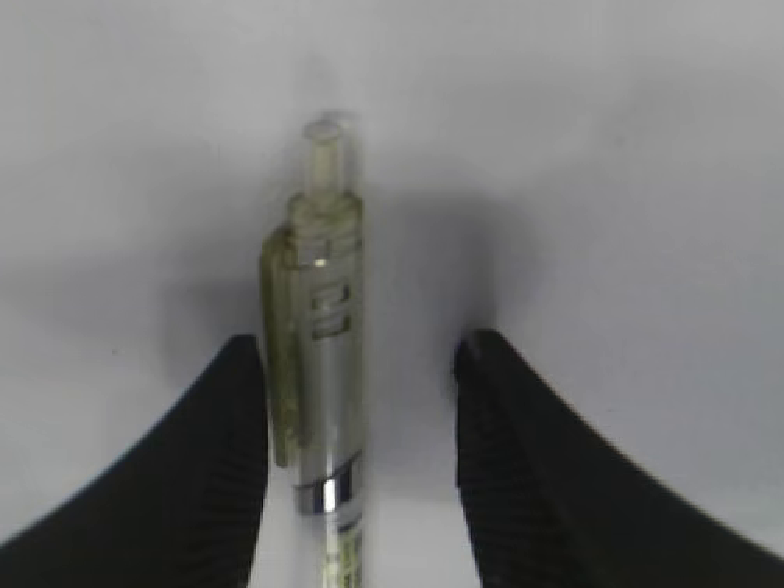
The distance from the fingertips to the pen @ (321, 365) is 0.009 m.
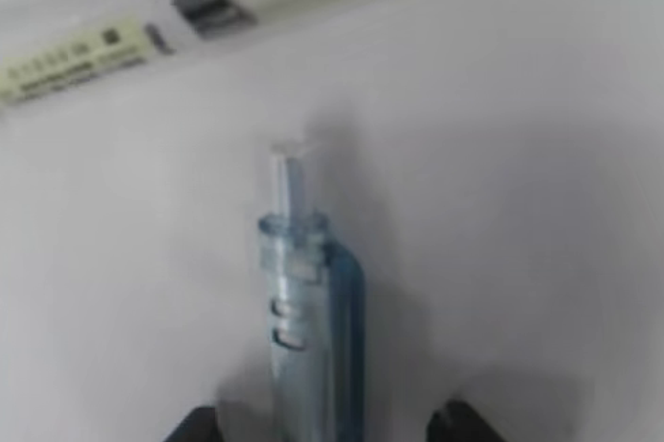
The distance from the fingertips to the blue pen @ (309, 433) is 0.012 m.
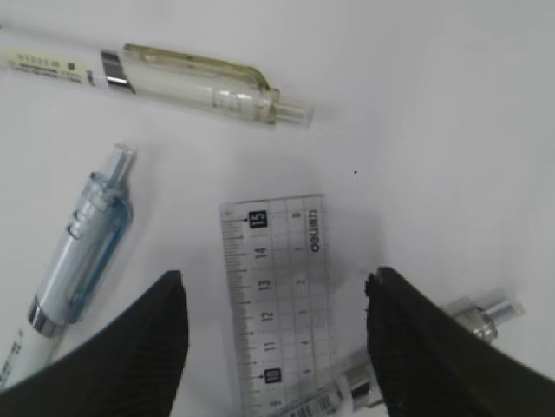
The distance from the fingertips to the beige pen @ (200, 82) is 0.061 m.
